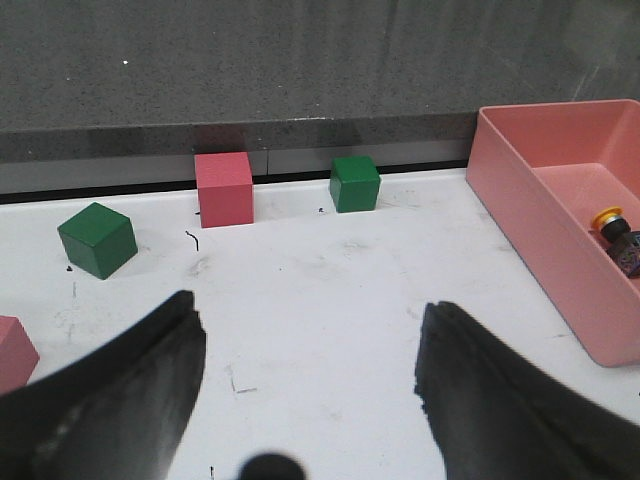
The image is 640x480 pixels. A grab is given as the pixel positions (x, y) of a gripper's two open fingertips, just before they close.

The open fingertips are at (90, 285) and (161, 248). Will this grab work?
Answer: No

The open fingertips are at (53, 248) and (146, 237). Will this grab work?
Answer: Yes

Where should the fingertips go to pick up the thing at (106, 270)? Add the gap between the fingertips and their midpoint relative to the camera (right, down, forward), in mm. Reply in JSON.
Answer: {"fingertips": [[58, 243], [144, 243]], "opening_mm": 82, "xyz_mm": [-223, 26, 503]}

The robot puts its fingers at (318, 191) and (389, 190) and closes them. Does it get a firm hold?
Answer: Yes

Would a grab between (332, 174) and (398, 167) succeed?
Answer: No

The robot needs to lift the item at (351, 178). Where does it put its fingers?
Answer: [[322, 187], [382, 189]]

